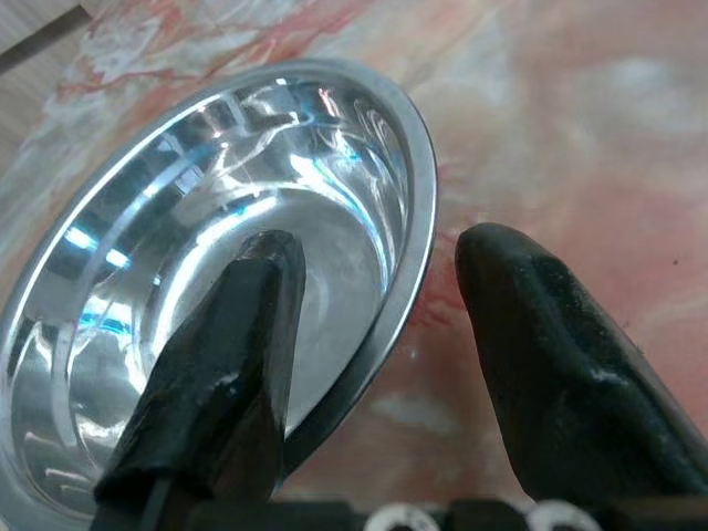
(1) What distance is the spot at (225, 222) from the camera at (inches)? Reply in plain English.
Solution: Relative to the camera, the spot at (225, 222) sits at a depth of 7.1 inches.
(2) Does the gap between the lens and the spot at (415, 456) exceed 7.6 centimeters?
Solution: yes
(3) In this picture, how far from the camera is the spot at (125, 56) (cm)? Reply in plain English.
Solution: The camera is separated from the spot at (125, 56) by 46.8 centimeters.
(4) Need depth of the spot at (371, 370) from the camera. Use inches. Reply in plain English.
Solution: The camera is separated from the spot at (371, 370) by 3.2 inches.
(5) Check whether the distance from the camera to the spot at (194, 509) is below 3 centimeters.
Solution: no
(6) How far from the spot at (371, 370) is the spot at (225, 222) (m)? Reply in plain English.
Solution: The distance from the spot at (225, 222) to the spot at (371, 370) is 0.119 meters.
